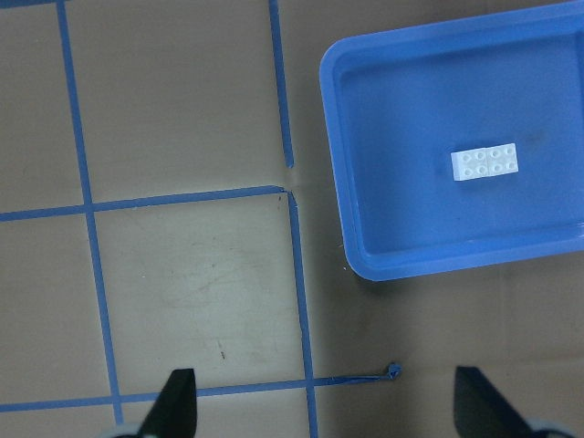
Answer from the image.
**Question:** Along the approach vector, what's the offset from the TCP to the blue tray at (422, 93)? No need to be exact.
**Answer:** ~34 centimetres

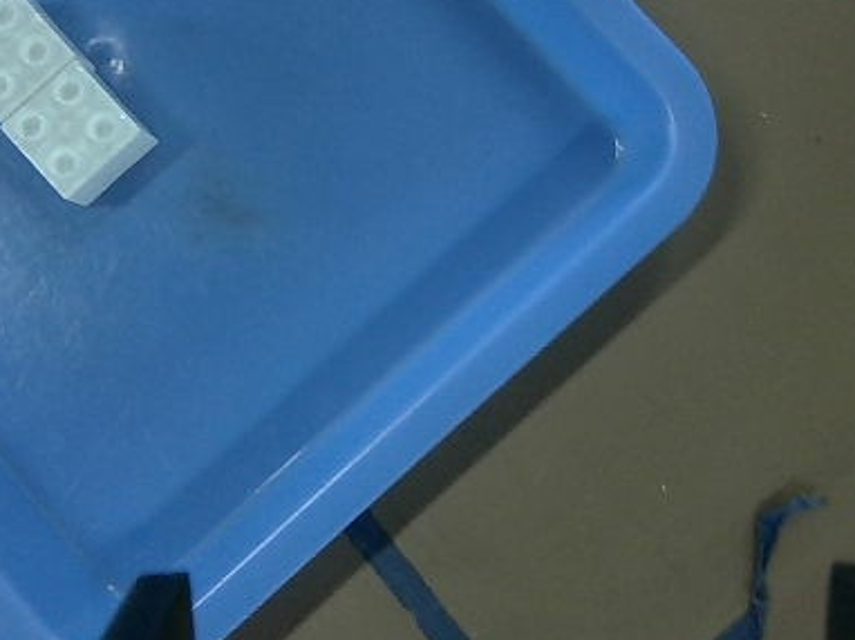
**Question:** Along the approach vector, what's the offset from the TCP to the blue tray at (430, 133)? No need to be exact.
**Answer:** ~19 centimetres

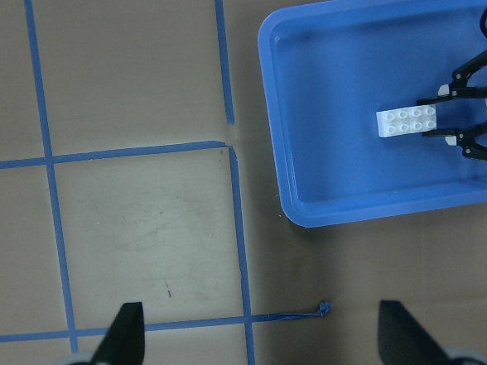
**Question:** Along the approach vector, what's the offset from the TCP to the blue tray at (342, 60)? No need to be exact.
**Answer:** ~34 centimetres

